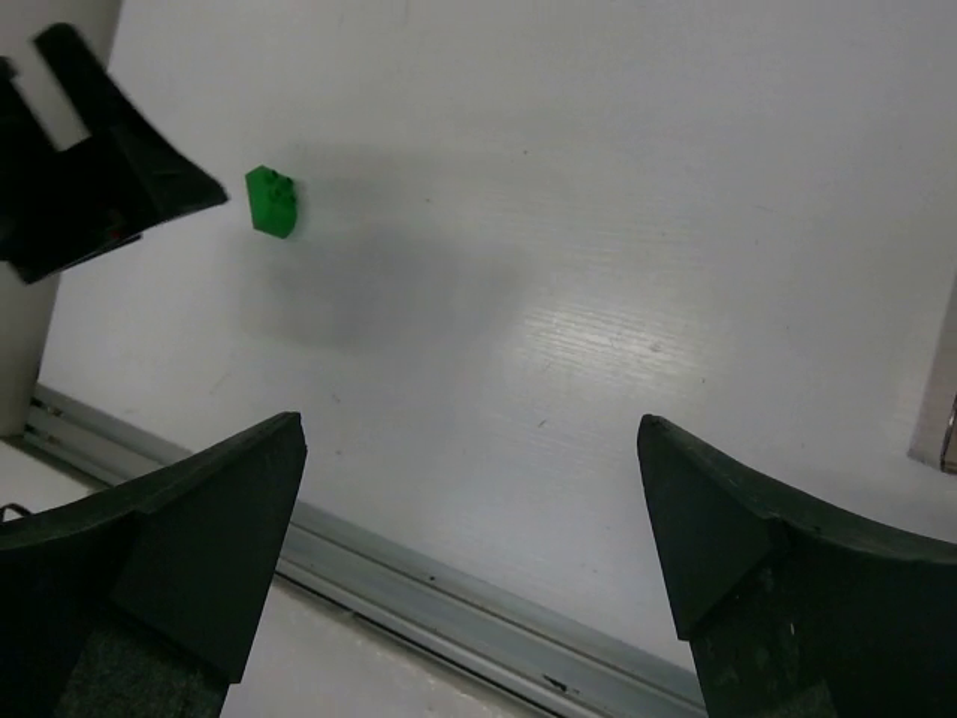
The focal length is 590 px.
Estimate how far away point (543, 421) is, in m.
0.369
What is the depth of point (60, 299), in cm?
60.4
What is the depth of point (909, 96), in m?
0.300
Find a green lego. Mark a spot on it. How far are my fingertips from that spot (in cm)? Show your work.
Where the fingertips would meet: at (468, 430), depth ≈ 14.9 cm
Green lego: at (271, 190), depth ≈ 44.9 cm
Ahead = object depth − fingertip depth = 44.9 − 14.9 = 30.0 cm
Right of the fingertips ≈ -16.3 cm
Down from the fingertips ≈ -14.5 cm
Total distance = √(ahead² + right² + down²) = √(30.0² + (-16.3)² + (-14.5)²) = 37.1 cm
